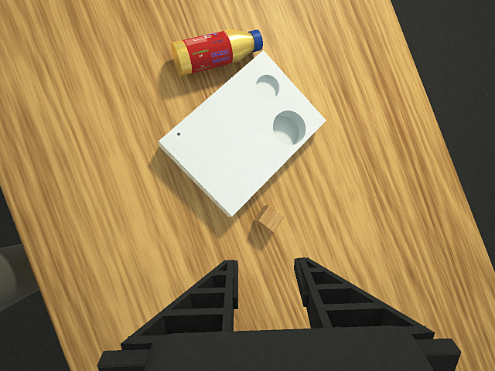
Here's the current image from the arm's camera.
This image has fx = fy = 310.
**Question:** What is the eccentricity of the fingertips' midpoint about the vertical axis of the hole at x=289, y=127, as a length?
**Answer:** 0.203 m

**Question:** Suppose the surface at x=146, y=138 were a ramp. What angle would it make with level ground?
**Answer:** 0°

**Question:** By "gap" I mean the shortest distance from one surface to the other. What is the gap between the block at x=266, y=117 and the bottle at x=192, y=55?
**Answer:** 0.005 m

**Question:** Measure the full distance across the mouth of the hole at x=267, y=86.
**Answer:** 0.038 m

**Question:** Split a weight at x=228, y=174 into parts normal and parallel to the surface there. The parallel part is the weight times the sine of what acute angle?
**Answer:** 0°

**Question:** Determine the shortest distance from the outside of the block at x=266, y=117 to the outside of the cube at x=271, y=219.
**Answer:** 0.028 m

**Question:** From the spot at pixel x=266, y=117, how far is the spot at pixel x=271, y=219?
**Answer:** 0.153 m

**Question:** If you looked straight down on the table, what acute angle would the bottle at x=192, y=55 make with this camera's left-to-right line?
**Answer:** 21°

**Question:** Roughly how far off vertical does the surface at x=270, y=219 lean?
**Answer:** 90°

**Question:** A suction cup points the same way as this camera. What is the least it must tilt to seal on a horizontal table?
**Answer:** 15°

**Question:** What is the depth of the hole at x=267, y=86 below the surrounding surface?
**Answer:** 0.009 m

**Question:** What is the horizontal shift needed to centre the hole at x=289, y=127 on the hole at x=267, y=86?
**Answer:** 0.070 m

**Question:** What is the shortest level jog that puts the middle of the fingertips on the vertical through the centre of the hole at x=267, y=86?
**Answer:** 0.237 m

